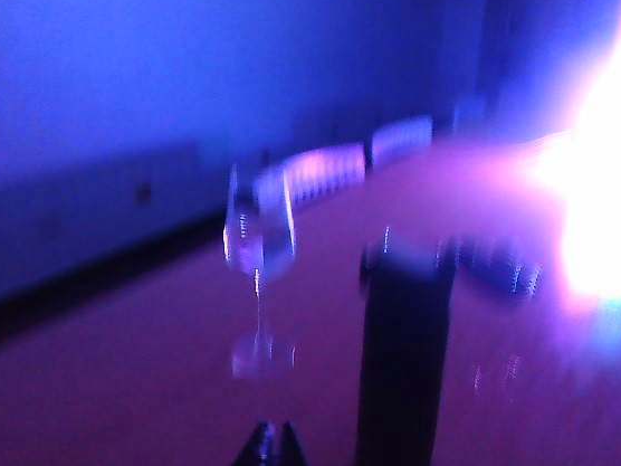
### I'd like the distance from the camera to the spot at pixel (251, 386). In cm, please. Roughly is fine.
About 54 centimeters.

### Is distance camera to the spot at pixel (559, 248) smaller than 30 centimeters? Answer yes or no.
No.

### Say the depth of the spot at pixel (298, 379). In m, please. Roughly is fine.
About 0.55 meters.

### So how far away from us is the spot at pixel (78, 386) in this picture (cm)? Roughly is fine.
About 56 centimeters.

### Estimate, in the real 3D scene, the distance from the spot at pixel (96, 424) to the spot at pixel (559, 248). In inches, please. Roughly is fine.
About 28 inches.

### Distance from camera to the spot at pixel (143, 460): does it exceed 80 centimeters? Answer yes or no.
No.

